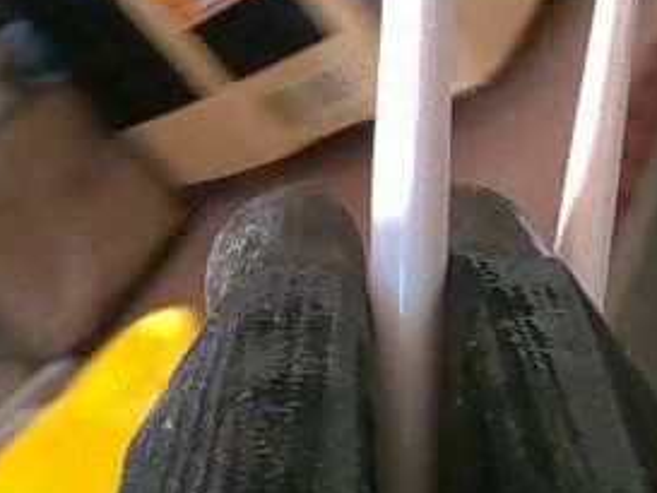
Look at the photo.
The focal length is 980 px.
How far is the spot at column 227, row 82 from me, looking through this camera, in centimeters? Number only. 42.8
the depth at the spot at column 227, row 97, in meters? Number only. 0.435
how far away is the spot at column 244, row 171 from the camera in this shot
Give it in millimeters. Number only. 509
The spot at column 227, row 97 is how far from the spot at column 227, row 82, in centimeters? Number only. 0.9
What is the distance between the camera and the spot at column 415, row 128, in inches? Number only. 3.2
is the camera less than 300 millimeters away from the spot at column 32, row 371 No.
